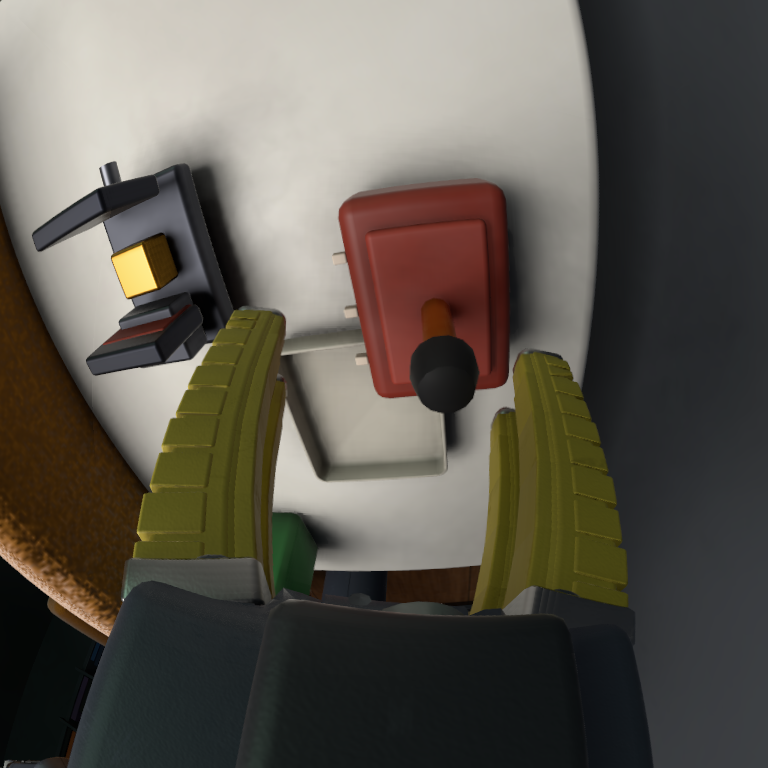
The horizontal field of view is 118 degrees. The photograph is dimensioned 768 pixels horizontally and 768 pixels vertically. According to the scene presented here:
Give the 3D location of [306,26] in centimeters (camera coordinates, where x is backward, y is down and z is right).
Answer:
(-14.9, -21.9, -4.7)

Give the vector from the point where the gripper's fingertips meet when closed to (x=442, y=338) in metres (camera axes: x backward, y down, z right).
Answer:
(0.005, -0.016, 0.018)

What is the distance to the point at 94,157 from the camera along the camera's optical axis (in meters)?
0.190

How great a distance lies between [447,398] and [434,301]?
71 mm

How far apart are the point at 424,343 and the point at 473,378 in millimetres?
24

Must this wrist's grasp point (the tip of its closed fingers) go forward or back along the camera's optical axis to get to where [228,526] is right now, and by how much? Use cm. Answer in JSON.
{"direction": "back", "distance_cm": 8.5}

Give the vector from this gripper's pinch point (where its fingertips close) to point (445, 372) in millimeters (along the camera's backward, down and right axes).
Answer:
(15, -2, 17)

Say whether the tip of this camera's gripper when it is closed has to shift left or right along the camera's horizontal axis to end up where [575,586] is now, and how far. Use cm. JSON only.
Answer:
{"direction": "right", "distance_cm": 3.2}

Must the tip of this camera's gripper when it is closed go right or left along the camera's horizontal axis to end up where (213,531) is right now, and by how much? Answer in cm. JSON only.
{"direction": "left", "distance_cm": 3.6}

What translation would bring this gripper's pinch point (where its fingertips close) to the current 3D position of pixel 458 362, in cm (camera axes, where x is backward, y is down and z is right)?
(1.4, -0.6, 2.2)

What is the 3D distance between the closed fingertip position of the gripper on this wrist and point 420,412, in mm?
162

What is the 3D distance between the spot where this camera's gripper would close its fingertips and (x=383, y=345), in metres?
0.073

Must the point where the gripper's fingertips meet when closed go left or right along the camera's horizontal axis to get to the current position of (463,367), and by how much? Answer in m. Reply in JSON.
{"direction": "right", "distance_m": 0.024}

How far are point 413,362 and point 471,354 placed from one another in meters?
0.023

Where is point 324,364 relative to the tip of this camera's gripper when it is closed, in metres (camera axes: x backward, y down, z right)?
(-0.136, -0.013, -0.051)

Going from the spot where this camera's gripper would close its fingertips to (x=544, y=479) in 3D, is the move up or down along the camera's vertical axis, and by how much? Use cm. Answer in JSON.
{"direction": "down", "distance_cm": 2.5}

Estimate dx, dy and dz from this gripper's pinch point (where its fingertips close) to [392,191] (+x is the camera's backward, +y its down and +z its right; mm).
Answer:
(-27, -97, -1)

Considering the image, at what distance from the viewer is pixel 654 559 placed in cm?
35.4

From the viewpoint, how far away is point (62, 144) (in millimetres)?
179

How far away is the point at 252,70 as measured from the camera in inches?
6.52
